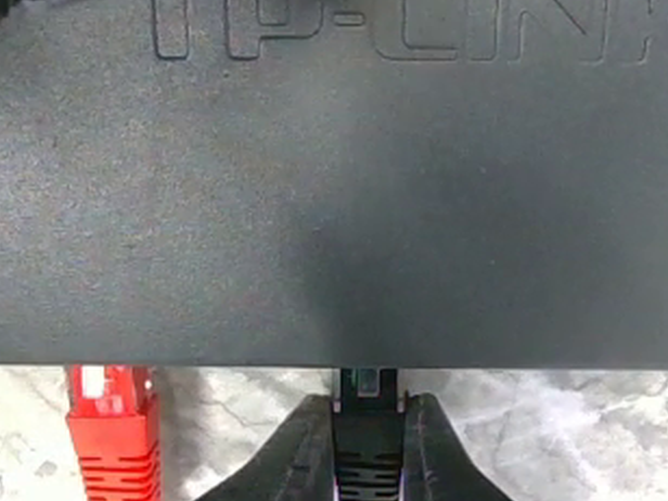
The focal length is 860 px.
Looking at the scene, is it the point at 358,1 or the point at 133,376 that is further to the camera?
the point at 133,376

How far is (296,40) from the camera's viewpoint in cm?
10.8

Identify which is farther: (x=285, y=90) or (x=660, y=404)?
(x=660, y=404)

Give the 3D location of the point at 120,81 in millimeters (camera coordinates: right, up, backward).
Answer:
(-27, 21, -111)

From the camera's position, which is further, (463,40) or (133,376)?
(133,376)

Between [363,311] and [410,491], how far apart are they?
2.6 centimetres

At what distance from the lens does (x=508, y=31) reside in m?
0.105

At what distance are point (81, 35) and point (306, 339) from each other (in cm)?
4.9

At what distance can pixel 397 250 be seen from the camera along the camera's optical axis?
11.5 centimetres

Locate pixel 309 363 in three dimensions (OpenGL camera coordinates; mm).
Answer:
(-3, -16, -122)

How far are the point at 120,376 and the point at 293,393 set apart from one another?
0.104 feet

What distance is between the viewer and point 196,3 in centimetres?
10.7

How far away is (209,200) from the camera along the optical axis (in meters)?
0.115

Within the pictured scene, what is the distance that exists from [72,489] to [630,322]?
10.8cm

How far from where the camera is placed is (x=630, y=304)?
0.382ft

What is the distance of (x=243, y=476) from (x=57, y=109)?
0.052 m

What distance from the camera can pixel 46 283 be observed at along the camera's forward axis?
0.396 feet

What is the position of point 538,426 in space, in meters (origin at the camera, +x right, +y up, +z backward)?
(0.038, -0.032, -0.153)

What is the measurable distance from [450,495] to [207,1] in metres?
0.066

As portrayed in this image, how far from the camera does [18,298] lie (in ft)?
0.399

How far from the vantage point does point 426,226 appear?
11.4cm
